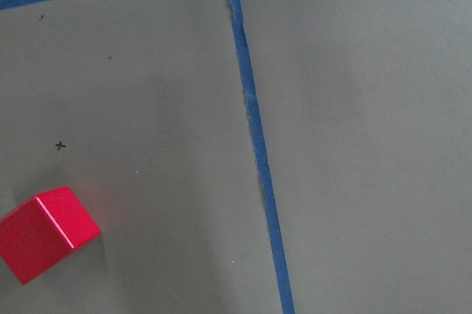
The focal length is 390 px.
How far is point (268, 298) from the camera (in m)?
0.331
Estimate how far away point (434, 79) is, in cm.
31.3
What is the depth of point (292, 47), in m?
0.313
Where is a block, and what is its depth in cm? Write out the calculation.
Position in the image: (42, 231)
Edges: (22, 203), (61, 259)
Size in the image = √((61 − 22)² + (259 − 203)²) = 68 px
Physical size ≈ 4.9 cm
Depth = focal length × physical size ÷ size in the image = 390 × 4.9 ÷ 68 = 28.1 cm
